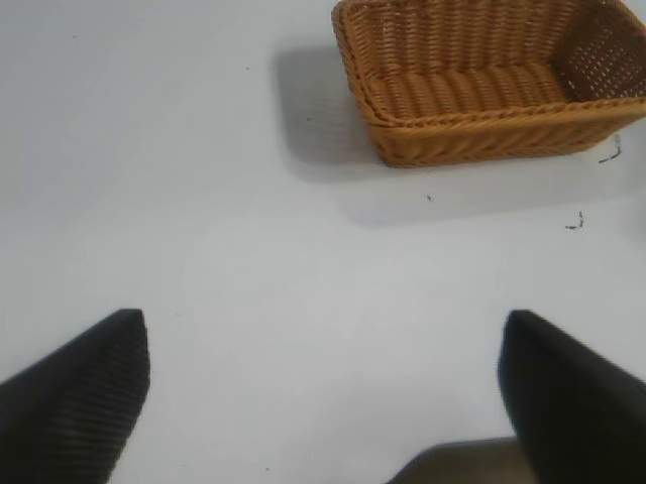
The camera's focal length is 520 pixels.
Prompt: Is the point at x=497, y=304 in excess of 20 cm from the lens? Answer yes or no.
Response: Yes

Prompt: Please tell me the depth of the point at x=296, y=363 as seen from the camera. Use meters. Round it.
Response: 0.35 m

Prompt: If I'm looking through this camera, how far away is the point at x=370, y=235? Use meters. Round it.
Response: 0.41 m

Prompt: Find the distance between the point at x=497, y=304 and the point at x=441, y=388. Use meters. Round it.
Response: 0.08 m

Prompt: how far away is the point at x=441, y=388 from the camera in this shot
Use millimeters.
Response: 342 mm

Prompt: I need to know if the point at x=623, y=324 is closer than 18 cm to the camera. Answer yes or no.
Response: No

